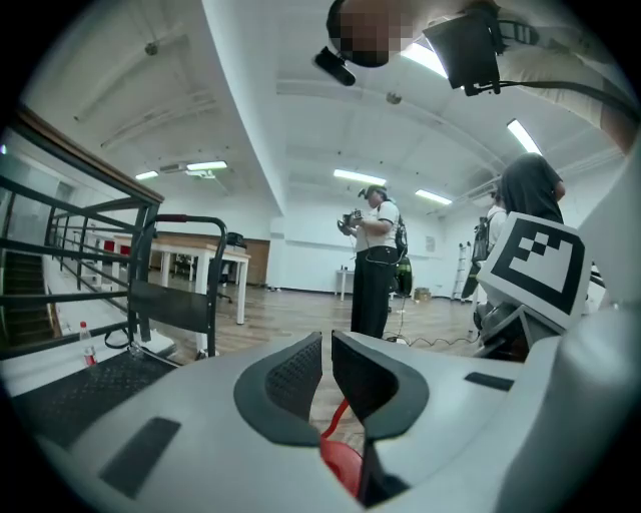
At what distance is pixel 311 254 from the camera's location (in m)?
4.565

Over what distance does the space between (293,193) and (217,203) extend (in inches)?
98.11

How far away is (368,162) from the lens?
3.535 metres

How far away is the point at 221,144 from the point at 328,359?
2.670 metres

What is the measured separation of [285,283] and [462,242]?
6126 mm

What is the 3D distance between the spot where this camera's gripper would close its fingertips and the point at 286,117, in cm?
357.3

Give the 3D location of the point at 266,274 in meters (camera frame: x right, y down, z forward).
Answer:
(-1.731, 0.490, 4.219)

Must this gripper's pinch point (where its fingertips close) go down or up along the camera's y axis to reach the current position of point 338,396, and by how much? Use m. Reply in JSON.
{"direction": "down", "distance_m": 0.699}

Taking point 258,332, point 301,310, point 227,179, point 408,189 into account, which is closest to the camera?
point 258,332

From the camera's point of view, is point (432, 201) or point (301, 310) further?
point (432, 201)

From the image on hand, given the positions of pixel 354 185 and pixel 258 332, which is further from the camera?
pixel 354 185

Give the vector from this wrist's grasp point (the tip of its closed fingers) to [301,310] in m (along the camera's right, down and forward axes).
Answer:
(-0.428, 0.847, 2.375)

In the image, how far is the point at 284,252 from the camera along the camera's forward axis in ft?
14.521

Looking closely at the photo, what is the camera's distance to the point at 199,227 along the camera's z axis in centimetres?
395.7

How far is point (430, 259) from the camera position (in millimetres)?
5204

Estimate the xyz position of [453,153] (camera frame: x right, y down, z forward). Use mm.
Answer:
(3173, -2603, 2712)

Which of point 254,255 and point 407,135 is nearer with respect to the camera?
point 407,135

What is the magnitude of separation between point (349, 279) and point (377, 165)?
3.325 metres

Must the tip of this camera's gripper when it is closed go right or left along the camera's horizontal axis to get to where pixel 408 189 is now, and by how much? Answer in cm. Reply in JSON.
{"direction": "right", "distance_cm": 263.7}

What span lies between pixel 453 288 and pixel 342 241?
14.168ft

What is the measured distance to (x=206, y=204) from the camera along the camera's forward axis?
4.031 m

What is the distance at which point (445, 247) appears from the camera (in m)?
5.057

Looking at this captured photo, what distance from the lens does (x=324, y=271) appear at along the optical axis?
15.090 ft

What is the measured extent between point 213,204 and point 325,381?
214.64 inches

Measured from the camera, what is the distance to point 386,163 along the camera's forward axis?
3.522 m

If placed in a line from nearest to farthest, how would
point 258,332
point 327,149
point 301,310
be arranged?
point 258,332 < point 301,310 < point 327,149

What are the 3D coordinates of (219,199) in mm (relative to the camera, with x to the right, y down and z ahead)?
(-3415, -1834, 4114)
